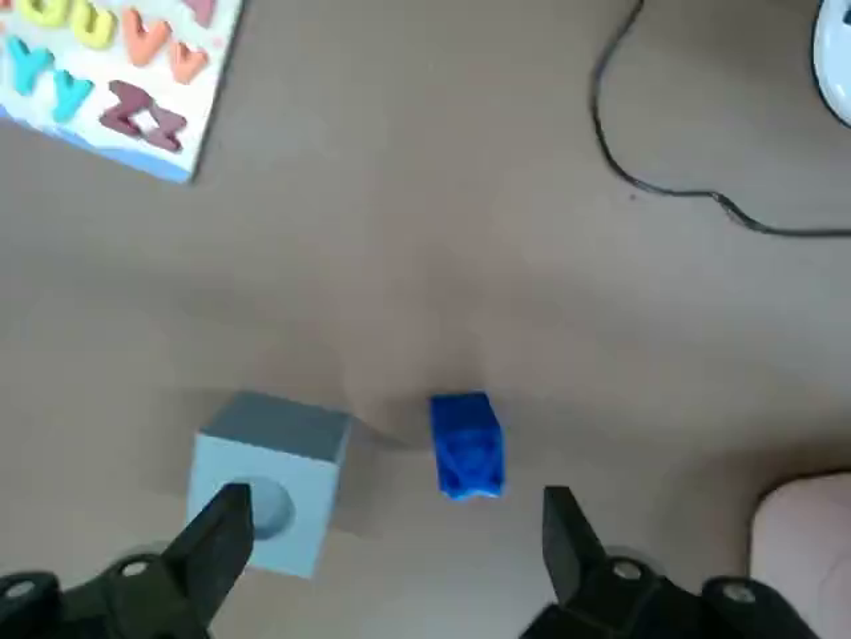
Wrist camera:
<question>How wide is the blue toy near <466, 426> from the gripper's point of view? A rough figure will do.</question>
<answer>It measures about 4 cm.</answer>
